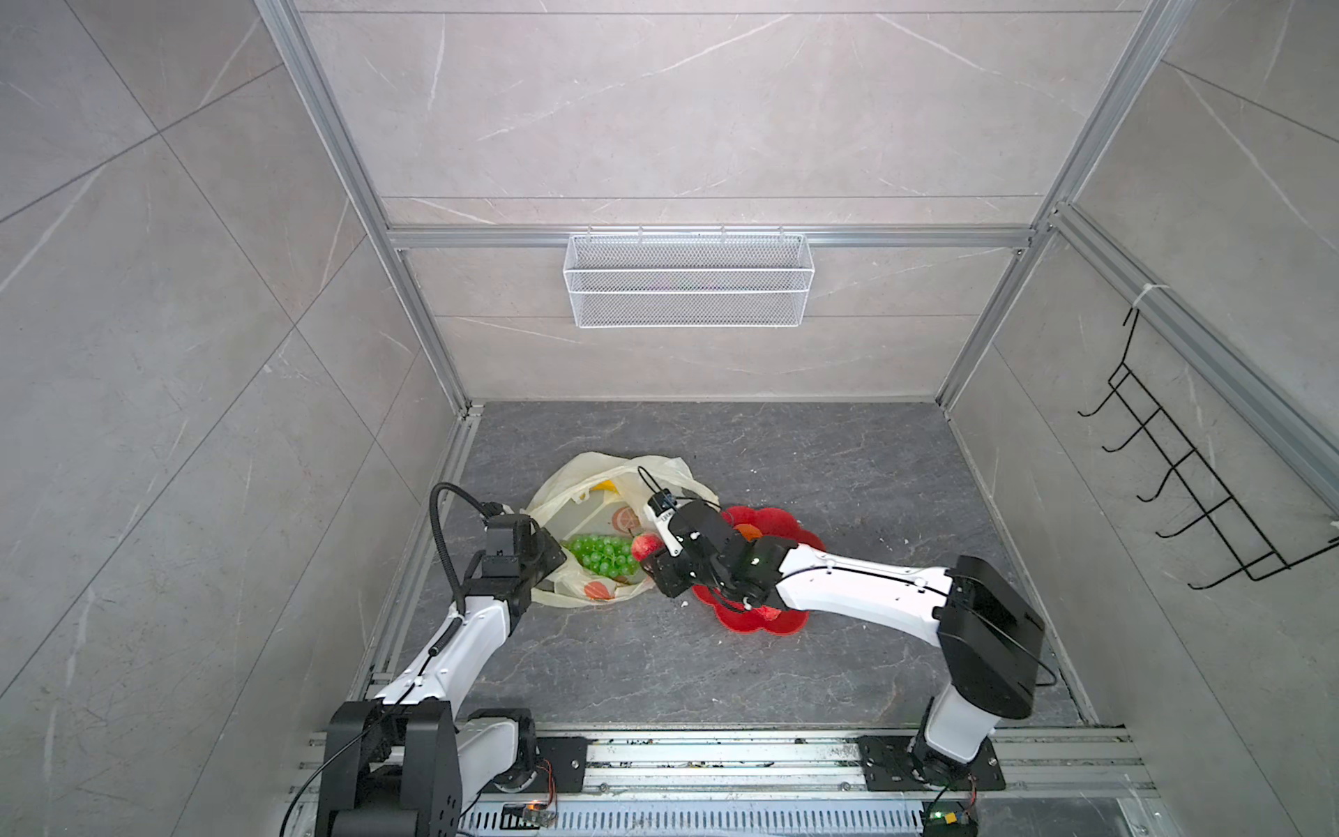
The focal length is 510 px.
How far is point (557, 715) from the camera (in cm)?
79.8
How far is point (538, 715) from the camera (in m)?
0.802
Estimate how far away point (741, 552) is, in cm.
65.3
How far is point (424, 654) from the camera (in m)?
0.505
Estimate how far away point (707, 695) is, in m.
0.816
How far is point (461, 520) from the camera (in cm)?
102.4
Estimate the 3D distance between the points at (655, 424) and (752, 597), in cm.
65.0
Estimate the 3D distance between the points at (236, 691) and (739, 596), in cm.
65.6
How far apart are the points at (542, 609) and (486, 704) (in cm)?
16.7
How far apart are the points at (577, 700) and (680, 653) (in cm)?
18.0
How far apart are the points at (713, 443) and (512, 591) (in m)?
0.619
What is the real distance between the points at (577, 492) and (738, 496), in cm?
35.3
